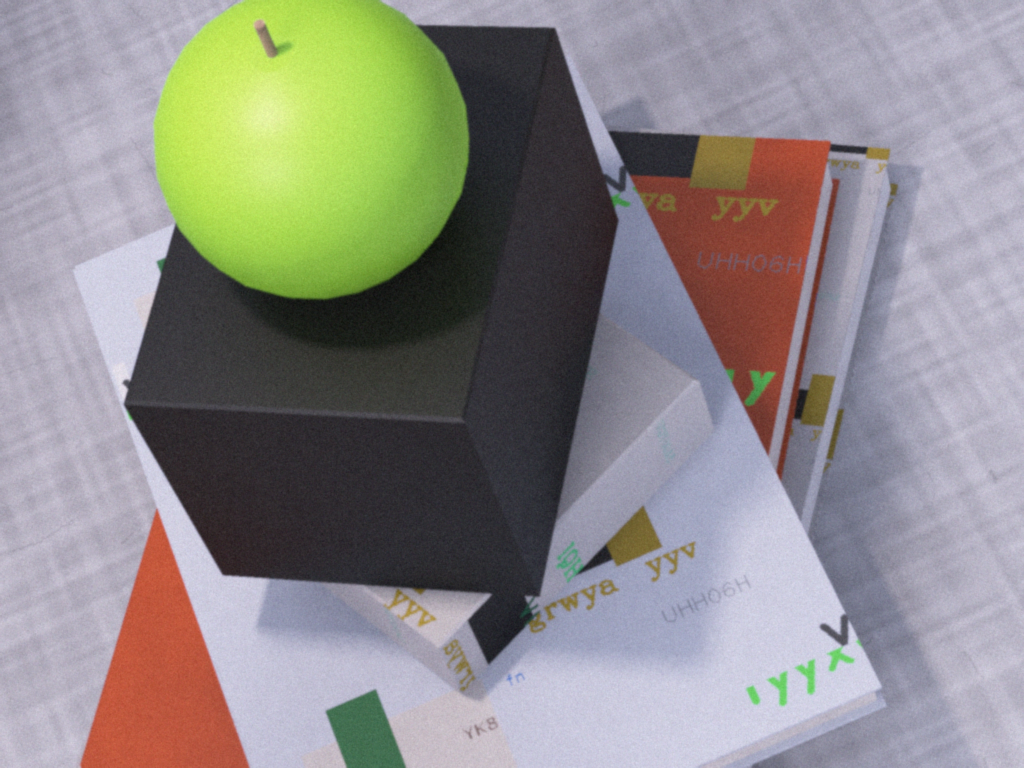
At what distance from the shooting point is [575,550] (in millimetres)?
828

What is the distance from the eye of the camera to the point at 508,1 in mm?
997

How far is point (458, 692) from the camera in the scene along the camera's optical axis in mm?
825

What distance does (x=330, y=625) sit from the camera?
2.765 feet

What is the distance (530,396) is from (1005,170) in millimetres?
199

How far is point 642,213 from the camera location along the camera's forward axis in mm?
889

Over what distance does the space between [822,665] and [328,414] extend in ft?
0.46

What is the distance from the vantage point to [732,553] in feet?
2.72

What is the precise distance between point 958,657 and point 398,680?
14.0cm

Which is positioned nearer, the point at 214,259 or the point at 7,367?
the point at 214,259

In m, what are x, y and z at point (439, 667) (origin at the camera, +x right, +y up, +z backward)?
(-0.017, -0.068, -0.820)

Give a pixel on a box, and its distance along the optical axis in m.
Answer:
(402, 369), 0.751 m

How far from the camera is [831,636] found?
81.2cm

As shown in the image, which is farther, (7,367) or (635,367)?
(7,367)

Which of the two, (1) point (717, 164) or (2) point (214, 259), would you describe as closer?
(2) point (214, 259)

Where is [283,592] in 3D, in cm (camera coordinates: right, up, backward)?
(-5.7, -5.2, -85.1)

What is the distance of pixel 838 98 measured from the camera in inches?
37.52

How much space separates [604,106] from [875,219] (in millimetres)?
94
